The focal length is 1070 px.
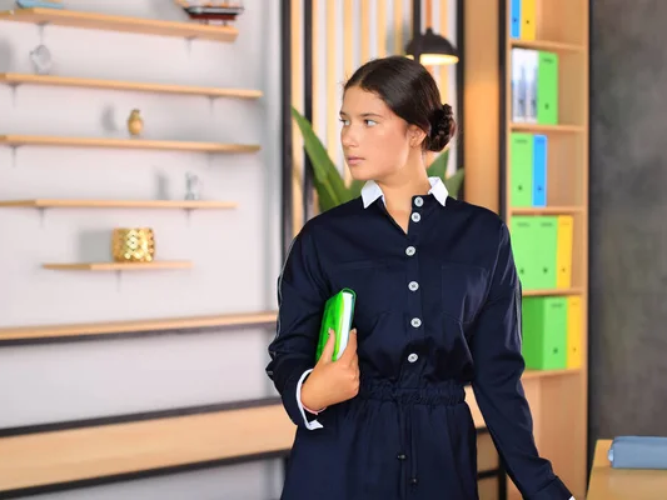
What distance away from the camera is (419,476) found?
1604 mm

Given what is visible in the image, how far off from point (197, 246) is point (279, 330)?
2.50m

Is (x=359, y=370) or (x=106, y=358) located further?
(x=106, y=358)

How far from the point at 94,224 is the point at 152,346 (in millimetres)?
517

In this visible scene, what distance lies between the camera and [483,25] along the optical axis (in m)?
4.56

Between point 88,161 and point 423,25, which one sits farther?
point 423,25

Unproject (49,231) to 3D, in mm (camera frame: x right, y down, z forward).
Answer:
(-997, -64, 3730)

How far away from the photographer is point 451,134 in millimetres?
1701

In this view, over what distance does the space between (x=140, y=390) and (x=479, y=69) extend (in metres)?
1.97

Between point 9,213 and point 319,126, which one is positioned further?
point 319,126

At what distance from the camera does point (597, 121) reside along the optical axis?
466 cm

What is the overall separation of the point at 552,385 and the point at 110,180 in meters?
2.20

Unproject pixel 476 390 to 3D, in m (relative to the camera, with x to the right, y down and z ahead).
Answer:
(0.22, 0.22, 1.67)

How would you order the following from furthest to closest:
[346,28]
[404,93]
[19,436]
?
1. [346,28]
2. [19,436]
3. [404,93]

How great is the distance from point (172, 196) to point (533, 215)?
5.28 feet

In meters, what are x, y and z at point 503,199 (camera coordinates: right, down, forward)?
(0.70, -0.21, 4.40)

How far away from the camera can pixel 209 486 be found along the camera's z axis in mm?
4152

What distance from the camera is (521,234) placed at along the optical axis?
443 centimetres

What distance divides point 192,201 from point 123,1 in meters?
0.77

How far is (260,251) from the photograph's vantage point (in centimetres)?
422

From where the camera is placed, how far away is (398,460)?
1605 millimetres

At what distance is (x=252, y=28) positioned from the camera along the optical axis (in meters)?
4.19

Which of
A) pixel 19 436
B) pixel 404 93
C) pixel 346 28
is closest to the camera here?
pixel 404 93
